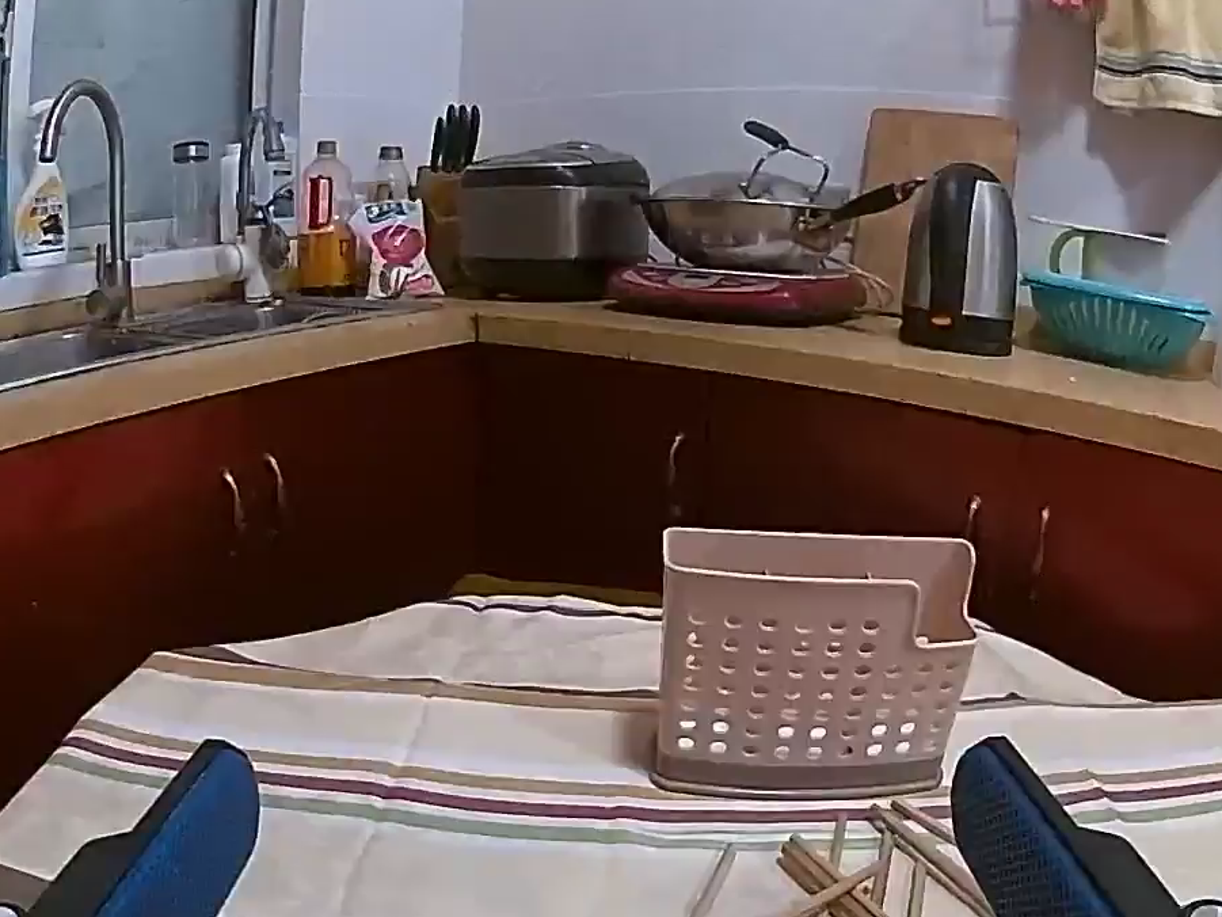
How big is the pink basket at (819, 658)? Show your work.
True size ≈ 15.9 cm
Opposite edges: (810, 797), (821, 534)
Size in the image = √((821 − 810)² + (797 − 534)²) = 263 px
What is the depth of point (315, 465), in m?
0.940
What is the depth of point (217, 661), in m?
0.596
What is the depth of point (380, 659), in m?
0.641
